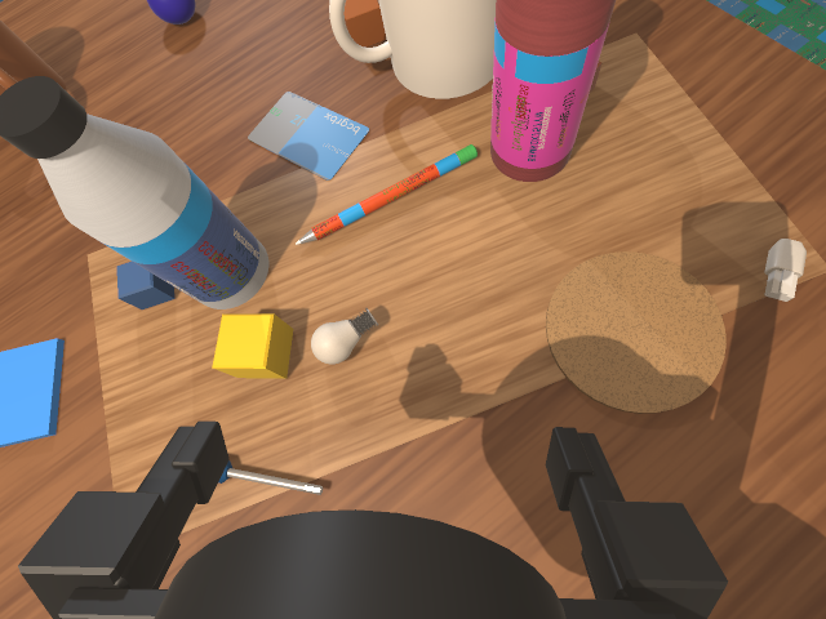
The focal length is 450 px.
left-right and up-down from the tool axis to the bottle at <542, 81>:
Right 7.2 cm / up 9.3 cm
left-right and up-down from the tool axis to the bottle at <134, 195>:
Left 12.1 cm / up 4.9 cm
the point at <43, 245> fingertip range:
36.6 cm
